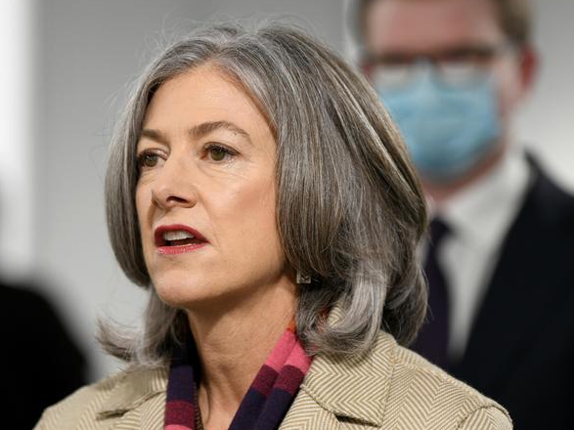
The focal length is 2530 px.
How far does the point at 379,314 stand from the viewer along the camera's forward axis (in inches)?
187

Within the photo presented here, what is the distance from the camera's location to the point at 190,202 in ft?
14.9

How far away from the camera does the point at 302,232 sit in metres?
4.64

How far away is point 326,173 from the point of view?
468cm

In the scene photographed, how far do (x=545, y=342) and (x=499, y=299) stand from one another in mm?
288

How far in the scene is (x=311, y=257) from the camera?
15.4 ft

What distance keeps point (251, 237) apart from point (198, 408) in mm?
418

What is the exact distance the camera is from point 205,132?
4620mm

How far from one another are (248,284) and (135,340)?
61cm

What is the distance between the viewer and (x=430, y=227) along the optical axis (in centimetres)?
766

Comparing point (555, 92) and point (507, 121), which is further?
point (555, 92)

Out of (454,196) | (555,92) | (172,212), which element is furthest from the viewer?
(555,92)

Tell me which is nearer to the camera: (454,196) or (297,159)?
(297,159)

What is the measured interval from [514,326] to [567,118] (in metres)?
5.78

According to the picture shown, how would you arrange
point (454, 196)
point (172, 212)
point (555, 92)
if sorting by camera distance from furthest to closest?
point (555, 92) → point (454, 196) → point (172, 212)

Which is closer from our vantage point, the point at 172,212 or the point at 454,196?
the point at 172,212

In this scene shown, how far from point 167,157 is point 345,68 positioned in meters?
0.39

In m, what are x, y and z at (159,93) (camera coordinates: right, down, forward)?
(-0.24, -0.23, 4.84)

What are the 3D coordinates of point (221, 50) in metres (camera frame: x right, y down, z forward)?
(-0.12, -0.31, 4.81)

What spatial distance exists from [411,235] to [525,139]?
761 centimetres

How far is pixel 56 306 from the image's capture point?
9592 mm

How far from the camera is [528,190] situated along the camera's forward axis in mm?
7600

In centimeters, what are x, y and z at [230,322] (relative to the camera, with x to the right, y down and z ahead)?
(-11, 20, 473)
